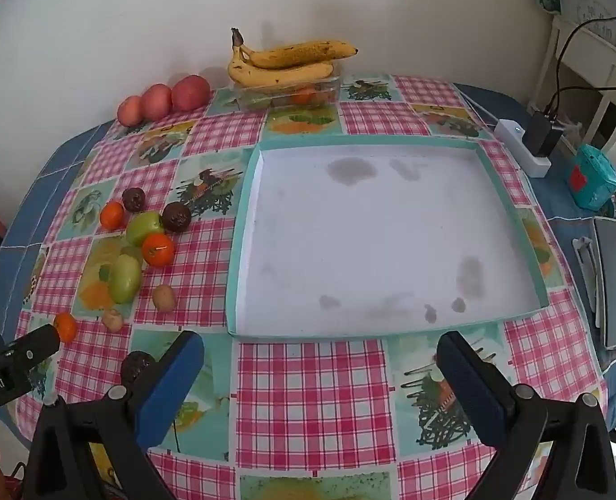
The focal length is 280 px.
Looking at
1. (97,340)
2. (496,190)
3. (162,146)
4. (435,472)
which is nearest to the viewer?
(435,472)

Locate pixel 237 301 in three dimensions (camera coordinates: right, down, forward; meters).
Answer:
(-0.062, 0.044, 0.233)

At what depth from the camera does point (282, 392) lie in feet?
0.65

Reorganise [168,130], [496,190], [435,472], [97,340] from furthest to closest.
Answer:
[168,130] → [496,190] → [97,340] → [435,472]

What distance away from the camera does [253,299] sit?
0.794 feet

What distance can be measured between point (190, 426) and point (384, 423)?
0.16 meters

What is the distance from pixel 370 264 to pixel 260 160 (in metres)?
0.19

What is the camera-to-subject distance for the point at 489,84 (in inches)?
17.84

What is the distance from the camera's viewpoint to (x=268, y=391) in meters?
0.20

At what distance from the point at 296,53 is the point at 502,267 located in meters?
0.42

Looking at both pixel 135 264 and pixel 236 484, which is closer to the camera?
pixel 236 484

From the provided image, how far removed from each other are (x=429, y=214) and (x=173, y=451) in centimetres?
34.1

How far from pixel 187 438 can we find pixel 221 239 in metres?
0.20

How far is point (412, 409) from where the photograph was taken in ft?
0.58

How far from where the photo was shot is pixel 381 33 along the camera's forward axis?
405 millimetres

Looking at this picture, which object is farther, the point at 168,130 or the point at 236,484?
the point at 168,130

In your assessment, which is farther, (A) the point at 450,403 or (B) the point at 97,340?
(B) the point at 97,340

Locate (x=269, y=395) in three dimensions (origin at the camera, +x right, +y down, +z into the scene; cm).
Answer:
(-3.2, 11.6, 19.6)

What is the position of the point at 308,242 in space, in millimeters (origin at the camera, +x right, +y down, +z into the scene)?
(0, -7, 268)

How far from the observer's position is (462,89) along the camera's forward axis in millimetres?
449

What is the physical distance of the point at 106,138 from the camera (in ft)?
1.51

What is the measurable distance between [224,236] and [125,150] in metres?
0.33

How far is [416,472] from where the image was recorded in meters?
0.15
